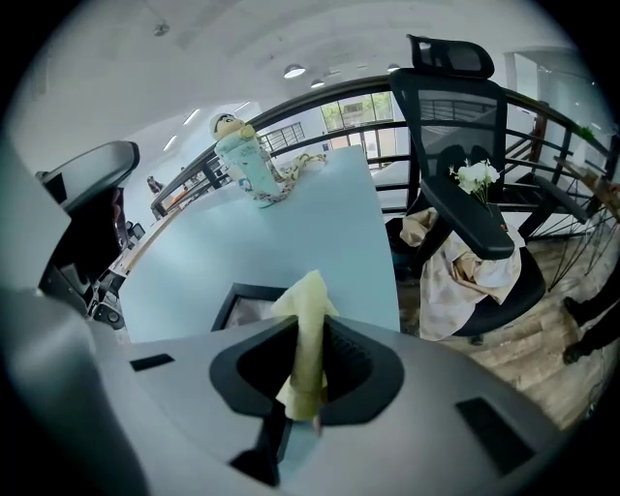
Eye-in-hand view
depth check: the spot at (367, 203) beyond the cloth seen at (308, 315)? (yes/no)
yes

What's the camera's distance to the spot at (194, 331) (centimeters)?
Estimated at 14.5 cm.

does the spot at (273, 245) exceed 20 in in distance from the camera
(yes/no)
no

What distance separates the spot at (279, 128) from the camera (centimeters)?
455.1 cm, roughly.

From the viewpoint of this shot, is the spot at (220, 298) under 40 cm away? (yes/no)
yes

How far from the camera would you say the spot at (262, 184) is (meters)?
Close to 0.279 m.

